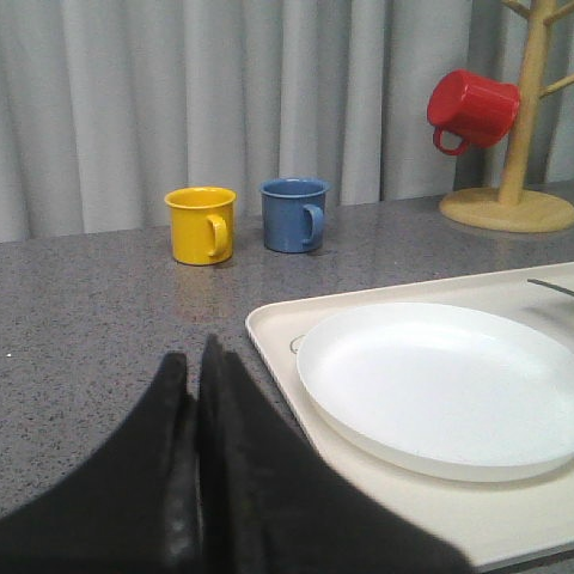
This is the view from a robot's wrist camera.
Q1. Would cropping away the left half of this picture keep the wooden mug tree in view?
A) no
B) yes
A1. B) yes

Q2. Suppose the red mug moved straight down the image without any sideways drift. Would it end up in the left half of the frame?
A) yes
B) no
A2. B) no

